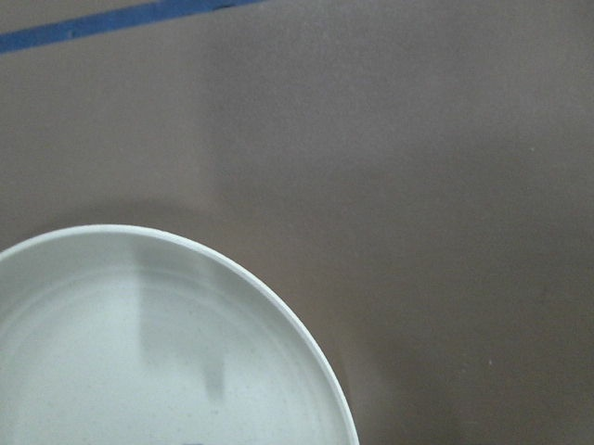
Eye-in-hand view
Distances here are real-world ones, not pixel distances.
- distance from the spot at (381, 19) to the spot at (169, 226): 13 cm.
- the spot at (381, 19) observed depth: 19 cm.
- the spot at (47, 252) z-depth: 19 cm.
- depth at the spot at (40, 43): 21 cm.
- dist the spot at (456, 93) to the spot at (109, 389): 20 cm.
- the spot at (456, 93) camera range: 18 cm.
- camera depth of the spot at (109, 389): 20 cm.
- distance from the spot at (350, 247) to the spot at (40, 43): 18 cm.
